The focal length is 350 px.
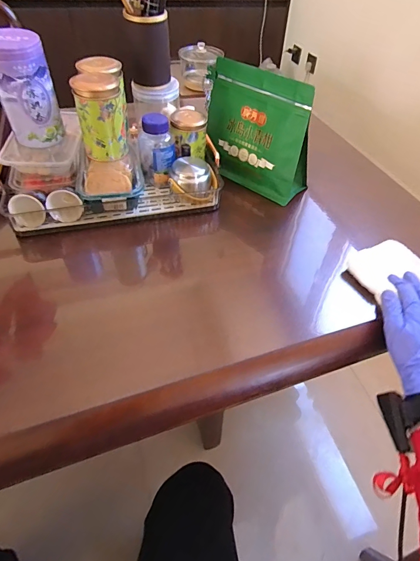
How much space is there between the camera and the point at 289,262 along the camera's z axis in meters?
2.591

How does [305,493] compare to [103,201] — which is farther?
[305,493]

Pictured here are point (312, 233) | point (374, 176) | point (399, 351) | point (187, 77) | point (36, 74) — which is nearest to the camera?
point (399, 351)

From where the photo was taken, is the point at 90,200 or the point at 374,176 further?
the point at 374,176

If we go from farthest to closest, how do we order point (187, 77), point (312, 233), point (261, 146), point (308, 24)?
point (312, 233), point (308, 24), point (187, 77), point (261, 146)

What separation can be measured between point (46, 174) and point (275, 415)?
3.038 ft

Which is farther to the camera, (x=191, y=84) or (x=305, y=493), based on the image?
(x=191, y=84)

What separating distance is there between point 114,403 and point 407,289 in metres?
0.423

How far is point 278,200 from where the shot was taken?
2.148ft

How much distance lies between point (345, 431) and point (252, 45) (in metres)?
1.986

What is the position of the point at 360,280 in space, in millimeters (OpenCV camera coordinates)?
(234, -2, 525)

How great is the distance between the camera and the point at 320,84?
1794 millimetres

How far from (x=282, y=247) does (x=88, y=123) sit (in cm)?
214.7

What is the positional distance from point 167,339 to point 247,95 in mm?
2018

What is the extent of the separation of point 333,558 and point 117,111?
3.748ft

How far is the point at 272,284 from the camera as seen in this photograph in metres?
2.570

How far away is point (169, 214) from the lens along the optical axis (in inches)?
24.33

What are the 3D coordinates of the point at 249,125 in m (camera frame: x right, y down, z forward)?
(0.076, -0.295, 0.630)

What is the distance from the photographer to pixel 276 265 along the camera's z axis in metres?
2.623

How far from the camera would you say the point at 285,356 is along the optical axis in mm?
460

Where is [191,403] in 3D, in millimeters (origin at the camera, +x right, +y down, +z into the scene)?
(-22, 147, 434)

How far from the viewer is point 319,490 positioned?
100.3 centimetres

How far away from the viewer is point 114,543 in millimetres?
957
